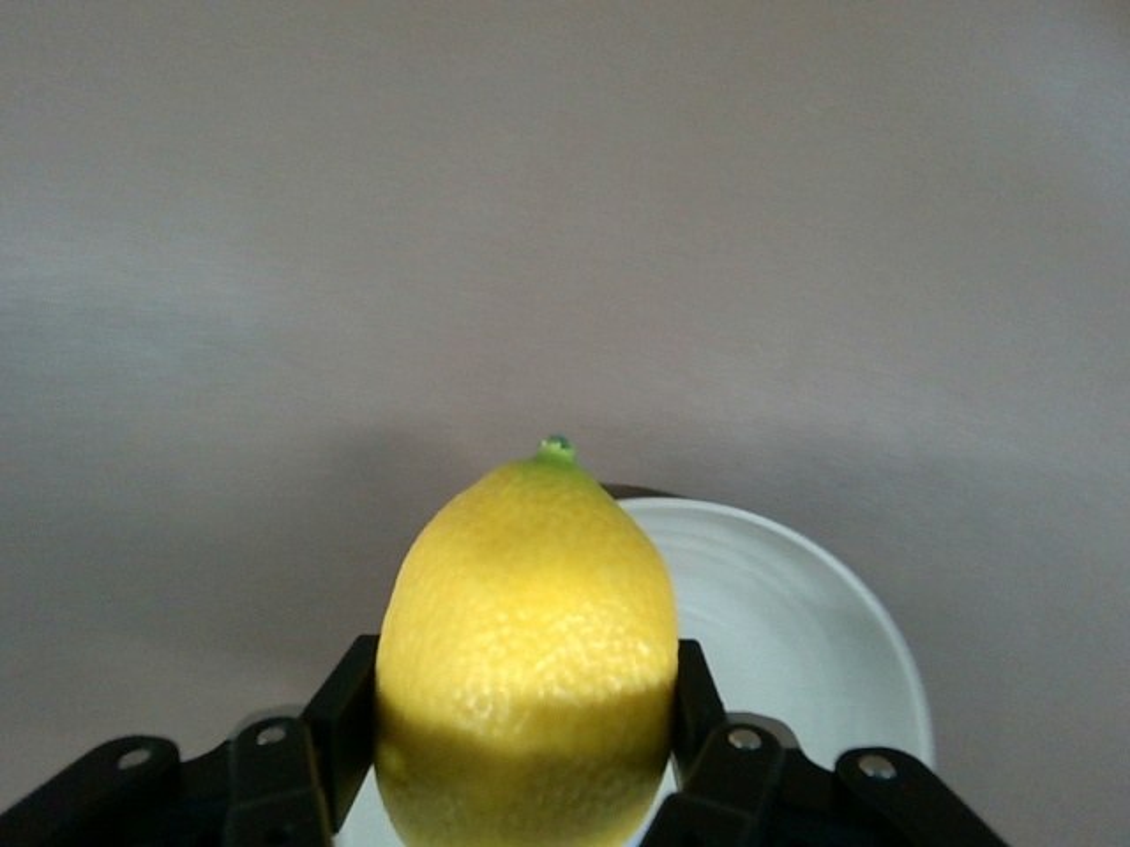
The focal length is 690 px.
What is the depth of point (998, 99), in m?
0.251
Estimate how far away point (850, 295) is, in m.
0.246
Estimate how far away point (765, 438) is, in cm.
24.3
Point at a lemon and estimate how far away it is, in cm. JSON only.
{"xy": [527, 653], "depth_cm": 11.4}
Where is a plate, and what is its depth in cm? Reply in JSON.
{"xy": [806, 652], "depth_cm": 23.3}
